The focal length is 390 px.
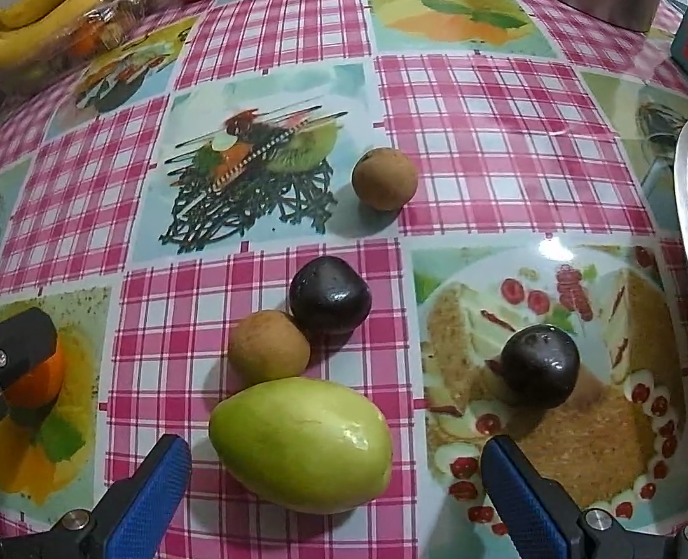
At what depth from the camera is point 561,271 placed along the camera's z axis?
132mm

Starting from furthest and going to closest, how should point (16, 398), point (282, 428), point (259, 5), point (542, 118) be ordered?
point (259, 5) > point (542, 118) > point (16, 398) > point (282, 428)

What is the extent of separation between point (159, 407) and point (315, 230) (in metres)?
0.091

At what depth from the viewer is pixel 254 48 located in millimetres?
211

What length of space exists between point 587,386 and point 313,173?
0.446ft

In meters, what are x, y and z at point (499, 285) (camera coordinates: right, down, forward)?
(0.056, 0.001, 0.133)

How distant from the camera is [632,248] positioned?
0.133 metres

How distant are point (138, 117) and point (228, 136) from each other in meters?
0.076

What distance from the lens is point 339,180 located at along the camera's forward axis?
159 mm

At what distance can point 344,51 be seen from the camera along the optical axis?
0.650ft

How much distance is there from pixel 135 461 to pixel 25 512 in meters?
0.082

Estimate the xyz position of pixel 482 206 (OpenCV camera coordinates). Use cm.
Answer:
(5.5, -3.0, 14.7)

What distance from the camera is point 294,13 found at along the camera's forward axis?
22.5 cm

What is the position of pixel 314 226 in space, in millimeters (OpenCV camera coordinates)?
(-11, -21, 151)

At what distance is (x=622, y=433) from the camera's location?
105 mm

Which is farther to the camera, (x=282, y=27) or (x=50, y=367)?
(x=282, y=27)

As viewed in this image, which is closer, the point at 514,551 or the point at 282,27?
the point at 514,551

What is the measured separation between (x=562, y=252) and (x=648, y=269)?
0.145 ft

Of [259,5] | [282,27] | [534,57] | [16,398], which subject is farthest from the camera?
[259,5]

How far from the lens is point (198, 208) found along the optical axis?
0.537 feet

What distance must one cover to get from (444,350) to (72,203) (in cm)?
20.8

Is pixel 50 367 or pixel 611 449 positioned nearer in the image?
pixel 611 449

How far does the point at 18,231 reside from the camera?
7.25 inches
